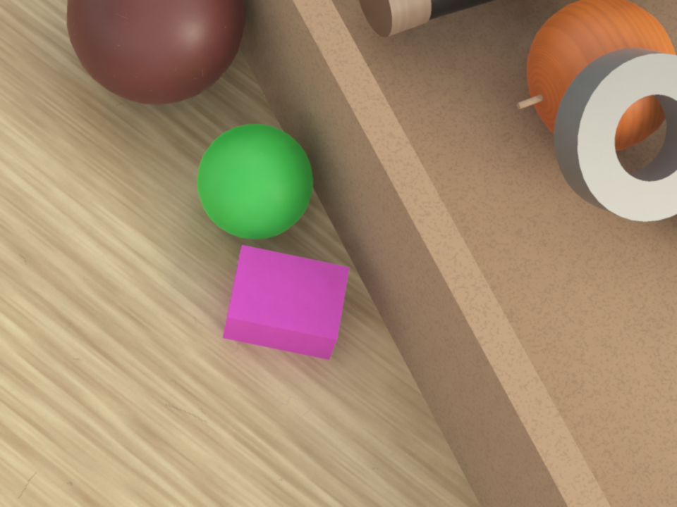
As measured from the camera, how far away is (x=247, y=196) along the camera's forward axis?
2.224 feet

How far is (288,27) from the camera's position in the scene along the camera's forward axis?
0.69 metres

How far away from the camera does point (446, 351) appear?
65.7cm

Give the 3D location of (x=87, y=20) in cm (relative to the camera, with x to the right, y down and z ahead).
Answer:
(-9.1, -8.4, 68.4)

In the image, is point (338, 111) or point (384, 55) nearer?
point (338, 111)

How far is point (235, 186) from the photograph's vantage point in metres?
0.68

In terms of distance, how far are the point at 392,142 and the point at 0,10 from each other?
0.18 metres

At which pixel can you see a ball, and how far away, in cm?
[254, 181], 67.7 cm

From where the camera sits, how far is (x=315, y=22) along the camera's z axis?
66.8 centimetres

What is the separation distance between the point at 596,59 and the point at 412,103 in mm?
85

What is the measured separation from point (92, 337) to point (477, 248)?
0.493 feet

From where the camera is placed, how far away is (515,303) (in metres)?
0.71

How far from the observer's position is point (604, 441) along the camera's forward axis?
0.70 metres

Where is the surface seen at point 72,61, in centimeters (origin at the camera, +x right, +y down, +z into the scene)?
(-10.3, -7.5, 73.3)

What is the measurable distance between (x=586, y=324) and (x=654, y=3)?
151 millimetres

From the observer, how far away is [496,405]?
2.072ft

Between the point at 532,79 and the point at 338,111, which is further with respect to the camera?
the point at 532,79

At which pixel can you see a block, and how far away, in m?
(286, 303), 0.682 m

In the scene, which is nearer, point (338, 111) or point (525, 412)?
point (525, 412)
